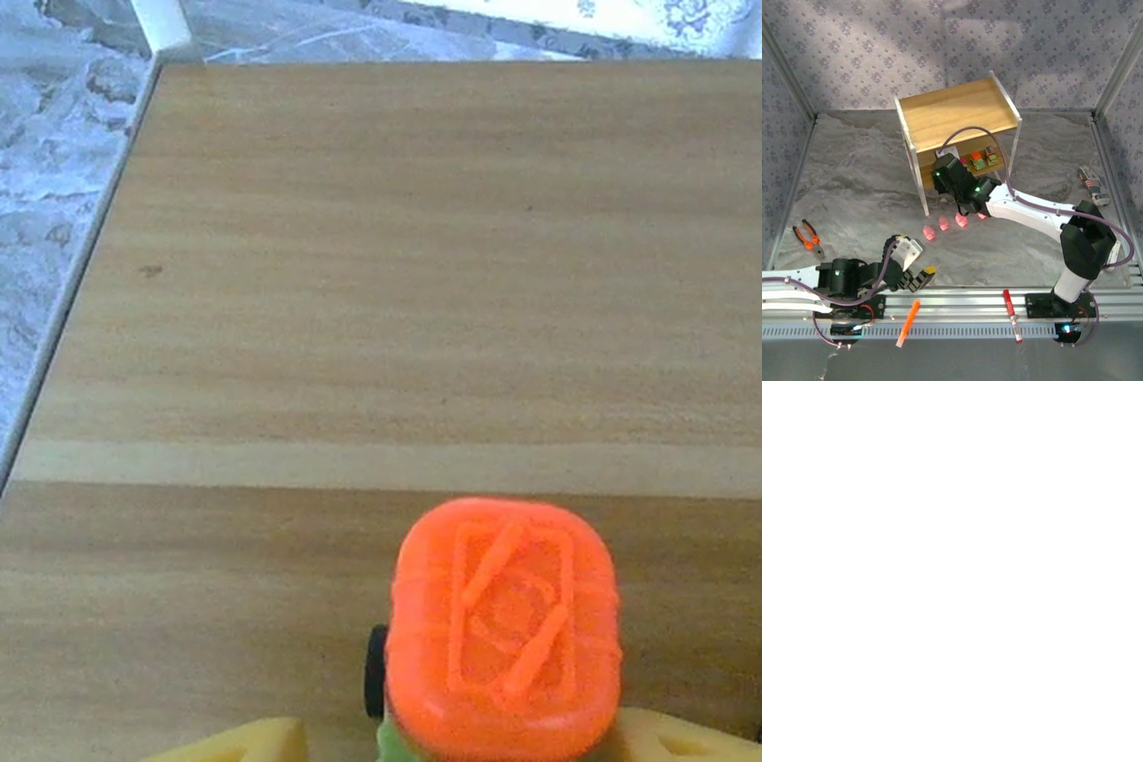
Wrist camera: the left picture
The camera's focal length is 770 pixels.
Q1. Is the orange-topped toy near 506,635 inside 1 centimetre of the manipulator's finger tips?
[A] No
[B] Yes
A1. [A] No

